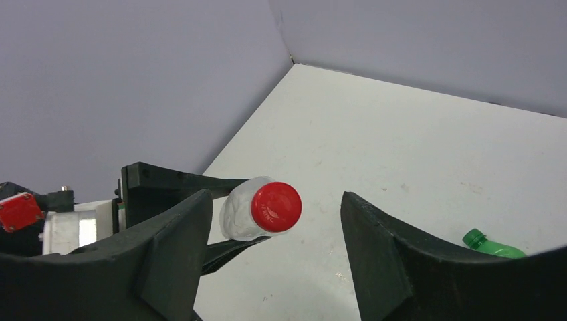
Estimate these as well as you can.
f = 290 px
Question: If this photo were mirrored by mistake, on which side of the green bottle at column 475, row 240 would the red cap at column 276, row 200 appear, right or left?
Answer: right

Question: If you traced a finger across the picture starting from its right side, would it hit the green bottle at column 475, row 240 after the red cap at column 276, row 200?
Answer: no

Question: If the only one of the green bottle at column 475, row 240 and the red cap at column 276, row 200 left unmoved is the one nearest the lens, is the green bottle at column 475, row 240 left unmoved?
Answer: no

